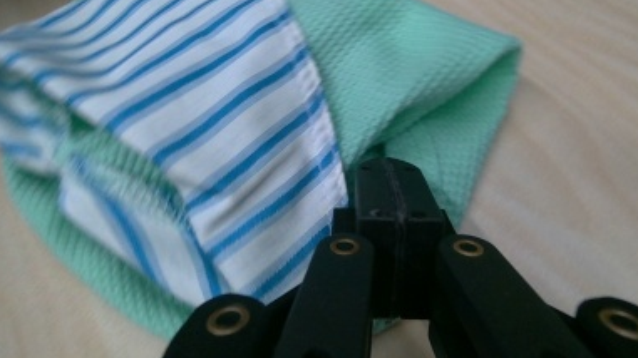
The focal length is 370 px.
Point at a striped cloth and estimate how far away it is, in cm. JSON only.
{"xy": [169, 61], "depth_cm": 13.3}
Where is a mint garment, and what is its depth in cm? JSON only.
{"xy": [417, 69], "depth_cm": 10.6}
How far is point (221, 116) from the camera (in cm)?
11.2
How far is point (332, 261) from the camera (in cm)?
6.4
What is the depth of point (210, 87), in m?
0.121
